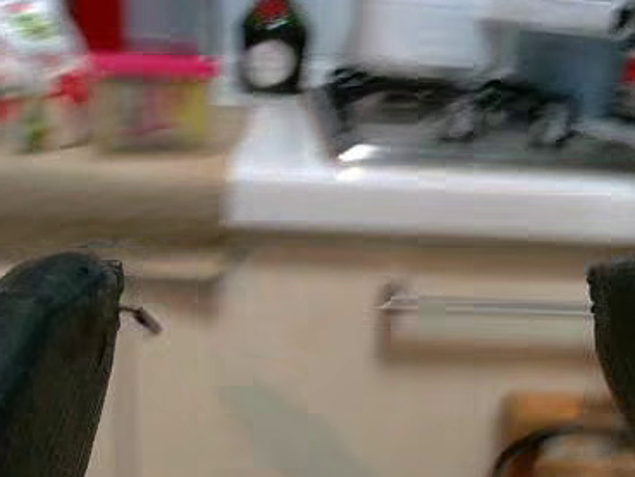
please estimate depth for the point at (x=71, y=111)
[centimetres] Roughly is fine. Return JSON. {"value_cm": 47}
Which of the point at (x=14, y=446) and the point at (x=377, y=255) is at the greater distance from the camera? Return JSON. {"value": "point at (x=377, y=255)"}
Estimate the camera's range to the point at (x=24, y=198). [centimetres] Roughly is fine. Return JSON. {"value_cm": 42}
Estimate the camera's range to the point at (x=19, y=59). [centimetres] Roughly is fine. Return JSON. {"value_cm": 43}
